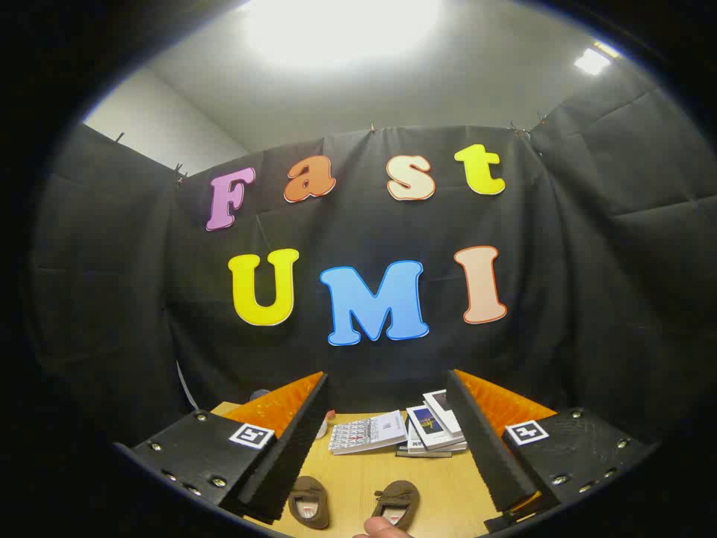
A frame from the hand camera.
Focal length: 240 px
> Estimate how far from the lens the square black-and-white marker tag @ 252,436 is. [millimetres] Format: JSON
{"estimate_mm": 67}
> Estimate how far from the lens point 339,404 is. [millimetres] Format: JSON
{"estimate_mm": 790}
> Estimate how far from the lens point 299,312 is. [millimetres] Format: JSON
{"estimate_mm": 860}
> Estimate how far from the lens point 471,145 is. [millimetres] Format: JSON
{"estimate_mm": 866}
> Estimate how far from the lens point 443,405 is. [millimetres] Format: JSON
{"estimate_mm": 586}
> Estimate how far from the lens point 507,175 is. [millimetres] Format: JSON
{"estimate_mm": 801}
> Depth of point 213,362 from the viewer in millimetres? Format: JSON
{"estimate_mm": 924}
